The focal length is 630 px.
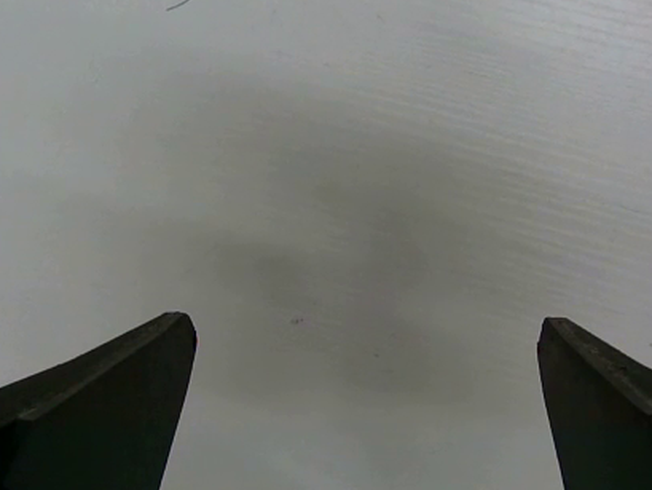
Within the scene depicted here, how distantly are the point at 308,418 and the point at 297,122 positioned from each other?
139 millimetres

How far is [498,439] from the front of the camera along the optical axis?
281 millimetres

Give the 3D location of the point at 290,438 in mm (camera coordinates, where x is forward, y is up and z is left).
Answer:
(303, -93, 16)

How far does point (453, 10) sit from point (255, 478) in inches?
9.29

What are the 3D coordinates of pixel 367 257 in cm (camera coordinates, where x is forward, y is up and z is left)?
(26.2, -0.5, -1.8)

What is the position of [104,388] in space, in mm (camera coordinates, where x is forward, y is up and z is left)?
(109, -24, 37)

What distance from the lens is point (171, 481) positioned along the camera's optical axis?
0.327 meters

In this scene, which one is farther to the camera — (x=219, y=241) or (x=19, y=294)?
(x=19, y=294)

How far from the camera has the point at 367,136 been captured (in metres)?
0.244

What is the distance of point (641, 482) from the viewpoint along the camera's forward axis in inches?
3.33

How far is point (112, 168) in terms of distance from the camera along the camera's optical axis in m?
0.271

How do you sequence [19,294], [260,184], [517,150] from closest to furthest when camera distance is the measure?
[517,150] → [260,184] → [19,294]

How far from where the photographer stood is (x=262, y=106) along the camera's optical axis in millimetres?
249

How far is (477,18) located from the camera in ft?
0.725

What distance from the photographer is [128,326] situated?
298 mm

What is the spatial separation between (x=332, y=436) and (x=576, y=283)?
0.135m

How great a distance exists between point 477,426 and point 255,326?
0.364 ft

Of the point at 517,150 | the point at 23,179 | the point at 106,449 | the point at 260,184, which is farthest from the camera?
the point at 23,179

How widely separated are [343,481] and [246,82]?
19.3 cm

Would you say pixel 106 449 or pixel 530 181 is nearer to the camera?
pixel 106 449

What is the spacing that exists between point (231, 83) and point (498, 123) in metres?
0.103

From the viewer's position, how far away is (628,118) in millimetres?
222

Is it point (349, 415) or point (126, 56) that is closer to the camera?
point (126, 56)
